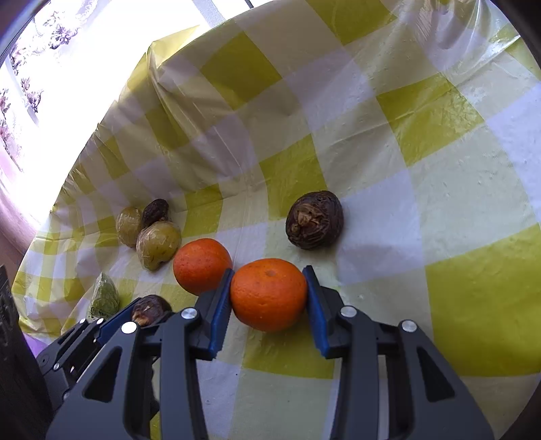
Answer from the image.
Would you say the small dark fruit seen at (314, 223) is narrower than 2 centimeters? Write 1 for yes and 0 for no.

0

Hey, the place where the orange seen at (269, 289) is: how would the small dark fruit seen at (314, 223) have to move to get there, in the camera's left/right, up/down and forward/back? Measure in cm.

left 2.7 / down 3.0 / back 3.1

Is the orange seen at (269, 289) too wide for a parallel gripper with a 8 centimeters stroke? Write 1 for yes and 0 for no.

0

